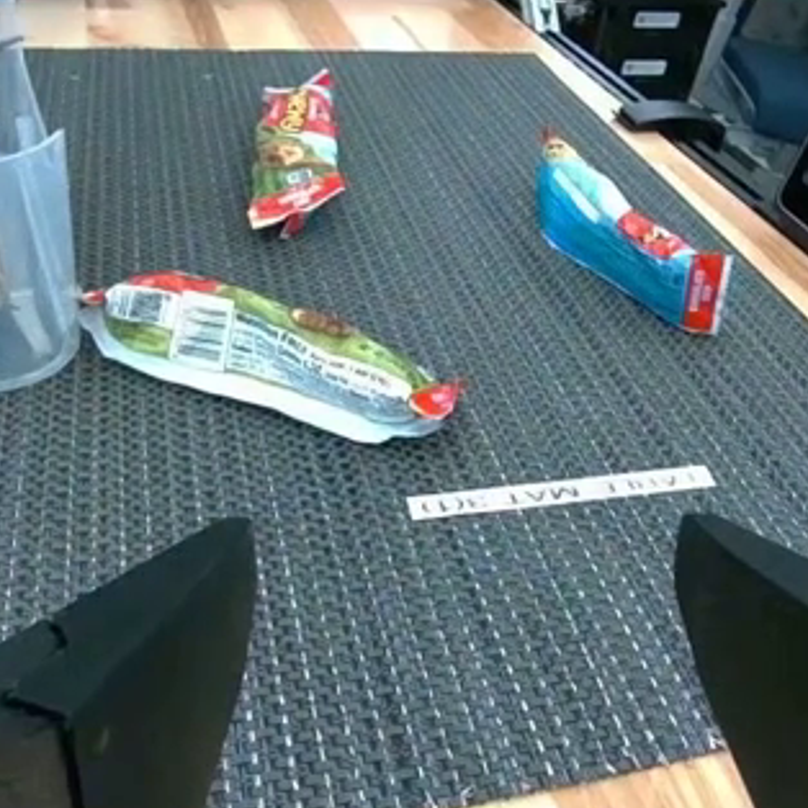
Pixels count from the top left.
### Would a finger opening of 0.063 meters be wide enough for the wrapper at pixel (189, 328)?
yes

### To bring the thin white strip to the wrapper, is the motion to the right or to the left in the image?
left

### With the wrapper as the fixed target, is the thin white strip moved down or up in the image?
up

